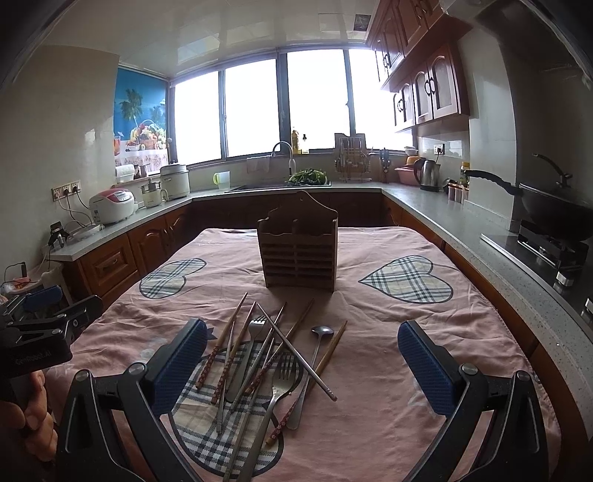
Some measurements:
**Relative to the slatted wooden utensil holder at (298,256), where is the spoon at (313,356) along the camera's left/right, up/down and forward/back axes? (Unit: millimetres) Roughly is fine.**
21mm right, 135mm down and 144mm back.

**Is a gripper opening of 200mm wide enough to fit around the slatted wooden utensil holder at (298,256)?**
Yep.

